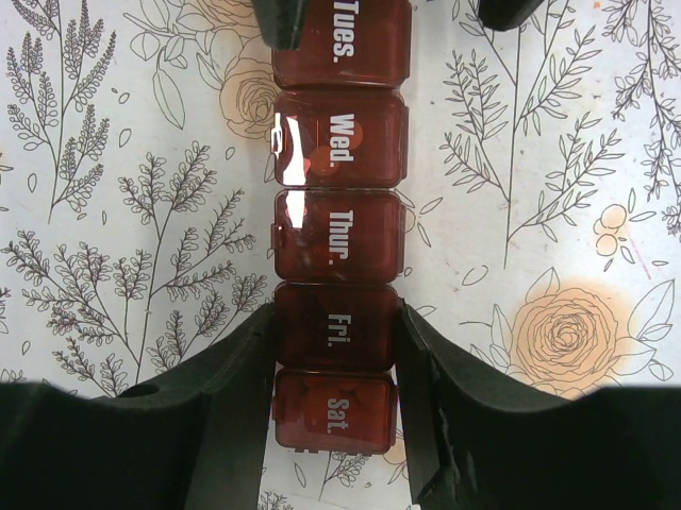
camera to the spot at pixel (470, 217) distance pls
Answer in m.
0.149 m
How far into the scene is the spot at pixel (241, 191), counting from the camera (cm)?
14.7 cm
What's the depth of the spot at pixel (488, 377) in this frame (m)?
0.083 m
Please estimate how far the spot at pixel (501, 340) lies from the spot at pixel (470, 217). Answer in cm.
4.8 cm
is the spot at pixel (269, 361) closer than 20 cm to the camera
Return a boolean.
True
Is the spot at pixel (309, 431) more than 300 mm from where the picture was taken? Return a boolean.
False
